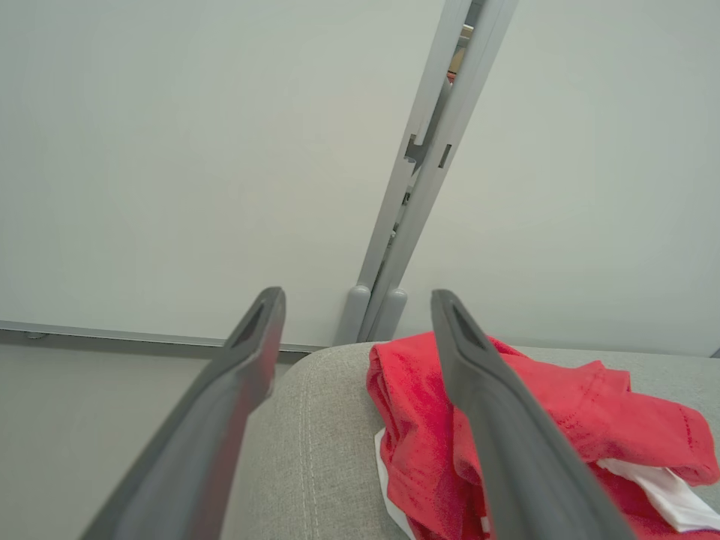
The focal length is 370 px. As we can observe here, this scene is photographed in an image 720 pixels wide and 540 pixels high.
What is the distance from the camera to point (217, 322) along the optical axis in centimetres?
62.5

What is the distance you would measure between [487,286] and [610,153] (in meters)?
0.278

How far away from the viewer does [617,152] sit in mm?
565

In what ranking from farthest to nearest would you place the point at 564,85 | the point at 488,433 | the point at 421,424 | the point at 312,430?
the point at 564,85, the point at 312,430, the point at 421,424, the point at 488,433

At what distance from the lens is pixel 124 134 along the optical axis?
435 mm

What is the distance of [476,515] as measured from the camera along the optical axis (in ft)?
0.643

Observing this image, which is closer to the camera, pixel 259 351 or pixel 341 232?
pixel 259 351

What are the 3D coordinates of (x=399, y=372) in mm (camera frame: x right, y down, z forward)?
(26, 69, 248)

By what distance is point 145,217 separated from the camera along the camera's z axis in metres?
0.499

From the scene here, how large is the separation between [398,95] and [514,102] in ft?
0.522

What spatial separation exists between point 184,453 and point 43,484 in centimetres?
61.4

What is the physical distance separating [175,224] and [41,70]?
0.228 metres

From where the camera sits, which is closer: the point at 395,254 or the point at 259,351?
the point at 259,351

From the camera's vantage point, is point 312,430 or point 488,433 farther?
point 312,430

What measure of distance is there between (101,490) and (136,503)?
0.589 metres

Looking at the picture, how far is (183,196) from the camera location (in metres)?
0.493

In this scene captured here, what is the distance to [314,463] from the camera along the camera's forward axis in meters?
0.268

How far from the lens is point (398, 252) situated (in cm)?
60.3

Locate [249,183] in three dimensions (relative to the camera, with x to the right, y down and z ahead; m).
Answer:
(-0.152, -0.119, 0.499)

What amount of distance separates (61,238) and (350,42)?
0.474 m

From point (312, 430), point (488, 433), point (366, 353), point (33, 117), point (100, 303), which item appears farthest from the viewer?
point (100, 303)

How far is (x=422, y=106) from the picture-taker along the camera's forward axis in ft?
1.583

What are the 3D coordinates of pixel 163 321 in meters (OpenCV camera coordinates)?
(-0.332, 0.087, 0.605)
